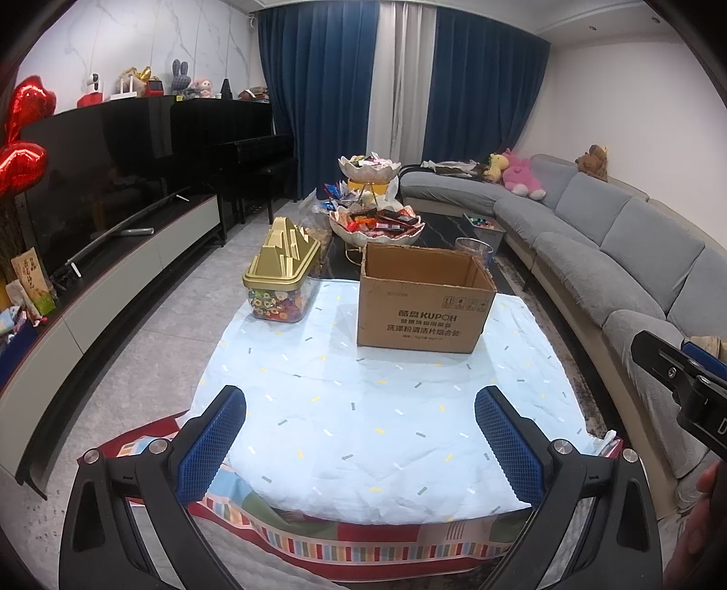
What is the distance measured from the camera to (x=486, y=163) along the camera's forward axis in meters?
2.43

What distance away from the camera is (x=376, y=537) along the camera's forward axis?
0.34 m

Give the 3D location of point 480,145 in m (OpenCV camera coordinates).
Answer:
(1.242, -1.693, 2.344)

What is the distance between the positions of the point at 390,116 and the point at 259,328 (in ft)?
8.46

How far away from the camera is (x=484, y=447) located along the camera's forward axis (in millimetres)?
357

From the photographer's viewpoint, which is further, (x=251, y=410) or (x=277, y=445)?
(x=251, y=410)

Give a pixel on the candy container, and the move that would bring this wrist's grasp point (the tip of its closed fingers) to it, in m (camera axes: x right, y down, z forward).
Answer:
(279, 290), offset (-0.156, -0.070, 0.392)

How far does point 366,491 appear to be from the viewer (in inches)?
12.06

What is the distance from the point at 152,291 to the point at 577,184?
116.09 inches

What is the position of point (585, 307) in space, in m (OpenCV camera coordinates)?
(0.917, -0.004, 0.873)

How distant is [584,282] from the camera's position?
88.9cm

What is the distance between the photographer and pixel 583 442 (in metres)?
0.33

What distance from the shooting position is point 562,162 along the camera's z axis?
185.9 cm

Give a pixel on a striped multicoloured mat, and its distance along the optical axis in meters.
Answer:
(364, 545), 0.325 meters

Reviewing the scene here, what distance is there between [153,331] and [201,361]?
0.40m

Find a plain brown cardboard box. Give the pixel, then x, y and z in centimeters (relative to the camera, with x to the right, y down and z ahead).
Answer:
(422,302), at (10.1, -1.1, 45.1)

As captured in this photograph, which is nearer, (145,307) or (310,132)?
(145,307)

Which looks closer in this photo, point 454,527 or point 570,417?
point 454,527

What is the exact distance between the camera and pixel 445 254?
55.0 cm

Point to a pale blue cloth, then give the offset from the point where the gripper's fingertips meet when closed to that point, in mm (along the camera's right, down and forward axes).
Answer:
[364, 409], offset (7, 121, 284)

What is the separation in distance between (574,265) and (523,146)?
221.1 cm
